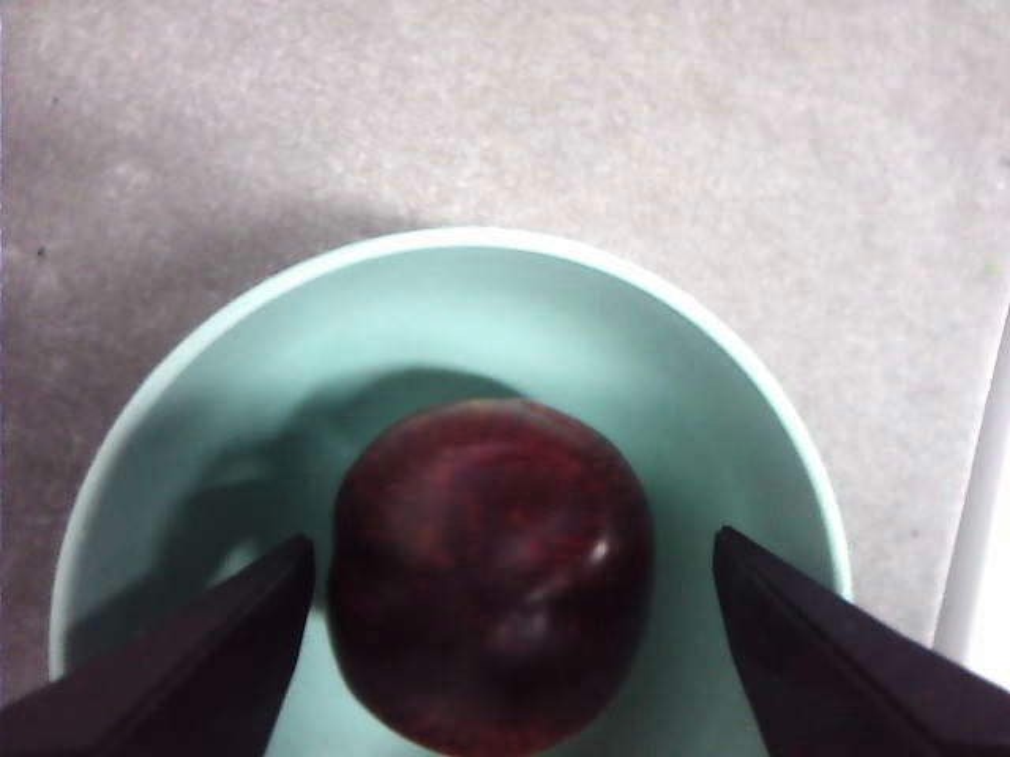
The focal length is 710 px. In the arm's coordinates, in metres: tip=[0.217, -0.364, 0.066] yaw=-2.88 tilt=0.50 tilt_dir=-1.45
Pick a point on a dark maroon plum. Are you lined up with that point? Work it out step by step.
Dark maroon plum: at (493, 574)
Spot straight below the gripper: (522, 551)
Offset right in the image ≈ -0.006 m
Offset up in the image ≈ -0.002 m
Image right, in the arm's axes = (cos(yaw), sin(yaw)) = (cos(-2.88), sin(-2.88)) = (-0.966, -0.259)
Image up, in the arm's axes = (-sin(yaw), cos(yaw)) = (0.259, -0.966)
Move = offset right × image right + offset up × image up = -0.006 × (-0.966, -0.259) + (-0.002) × (0.259, -0.966) = (0.005, 0.003) m
Goal = tip + move = (0.217, -0.364) + (0.005, 0.003) = (0.222, -0.361) m
Distance to move = √(0.005² + 0.003²) = 0.006 m
Lined up (within 0.02 m)? 0.006 < 0.02, so yes
